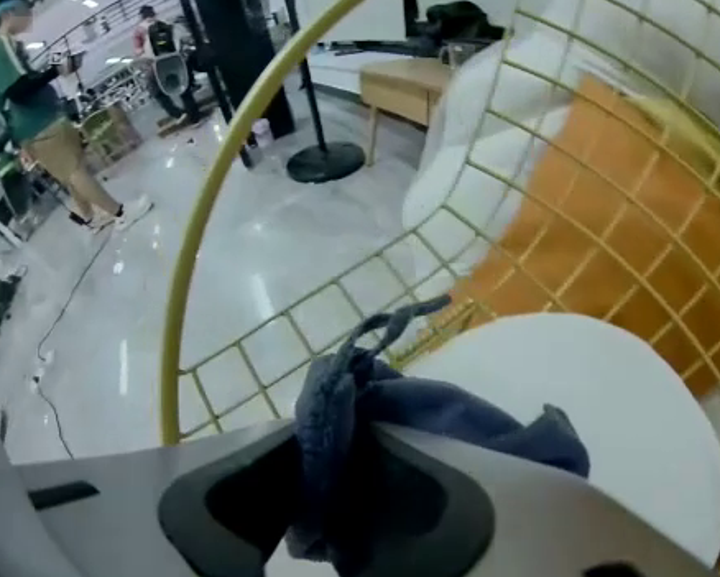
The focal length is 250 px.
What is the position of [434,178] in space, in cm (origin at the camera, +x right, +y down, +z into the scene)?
(13.3, -19.3, 41.3)

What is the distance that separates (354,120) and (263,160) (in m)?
0.712

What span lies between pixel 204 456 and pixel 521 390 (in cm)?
16.8

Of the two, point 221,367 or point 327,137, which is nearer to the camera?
point 221,367

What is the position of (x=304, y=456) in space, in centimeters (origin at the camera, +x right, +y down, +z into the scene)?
(-2.1, 6.6, 8.4)

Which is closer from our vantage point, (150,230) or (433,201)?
(433,201)

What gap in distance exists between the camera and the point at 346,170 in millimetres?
1090

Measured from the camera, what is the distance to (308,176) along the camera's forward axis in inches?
42.92

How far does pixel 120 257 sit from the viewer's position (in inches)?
38.56

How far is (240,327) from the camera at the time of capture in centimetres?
69.9

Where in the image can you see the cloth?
(444, 416)

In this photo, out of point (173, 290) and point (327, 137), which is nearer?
point (173, 290)

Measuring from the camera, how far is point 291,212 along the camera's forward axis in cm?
99.2

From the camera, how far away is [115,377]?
0.606 metres

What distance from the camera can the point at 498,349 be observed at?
14.9 centimetres

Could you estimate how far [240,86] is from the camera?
107.8 centimetres

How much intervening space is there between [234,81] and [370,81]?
87.3 cm

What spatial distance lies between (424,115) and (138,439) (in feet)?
4.244
